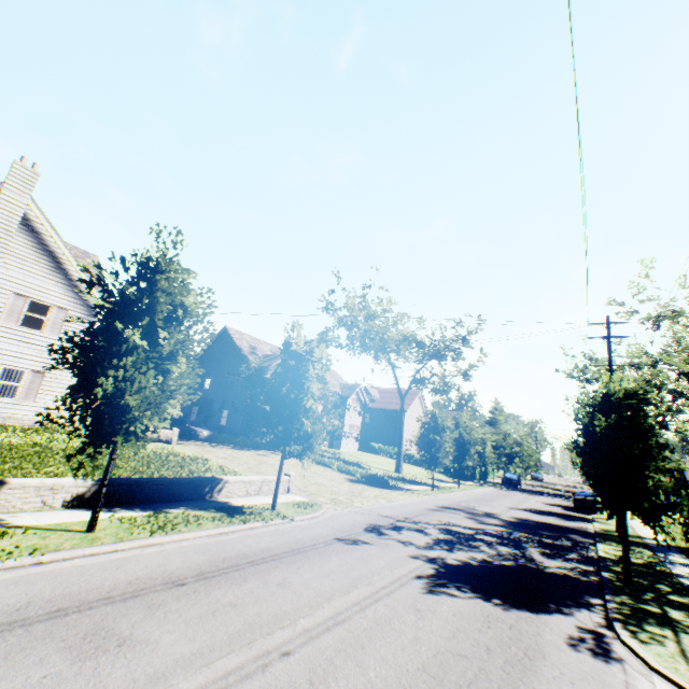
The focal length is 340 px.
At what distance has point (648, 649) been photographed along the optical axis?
632 cm

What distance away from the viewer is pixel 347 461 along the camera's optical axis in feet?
108

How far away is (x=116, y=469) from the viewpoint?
1519 cm

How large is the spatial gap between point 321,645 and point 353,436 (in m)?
42.5

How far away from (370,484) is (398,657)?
1997 centimetres

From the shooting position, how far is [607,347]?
20000mm

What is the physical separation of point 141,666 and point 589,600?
10064mm

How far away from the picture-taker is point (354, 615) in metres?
6.17

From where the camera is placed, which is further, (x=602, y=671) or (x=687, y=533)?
(x=687, y=533)

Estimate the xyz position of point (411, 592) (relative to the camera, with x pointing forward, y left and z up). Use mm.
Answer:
(7477, -1460, -5385)

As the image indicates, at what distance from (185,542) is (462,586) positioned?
6.87 metres

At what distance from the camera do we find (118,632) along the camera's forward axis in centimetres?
478

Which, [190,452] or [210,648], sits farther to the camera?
[190,452]

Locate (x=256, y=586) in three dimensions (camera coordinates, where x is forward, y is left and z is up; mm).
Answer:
(6754, 1720, -4738)

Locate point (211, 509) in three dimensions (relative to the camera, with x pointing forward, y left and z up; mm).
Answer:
(11508, 4441, -5520)

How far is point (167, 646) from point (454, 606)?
5.44 m

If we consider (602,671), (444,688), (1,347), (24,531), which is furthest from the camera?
(1,347)

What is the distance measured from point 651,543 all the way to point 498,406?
50304mm

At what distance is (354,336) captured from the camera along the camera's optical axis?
1570 inches

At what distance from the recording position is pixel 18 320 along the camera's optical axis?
672 inches

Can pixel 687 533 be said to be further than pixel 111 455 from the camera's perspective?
Yes

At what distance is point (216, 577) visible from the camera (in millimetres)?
6883

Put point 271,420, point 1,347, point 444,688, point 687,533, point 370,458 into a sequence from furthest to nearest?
point 370,458 > point 687,533 > point 1,347 > point 271,420 > point 444,688
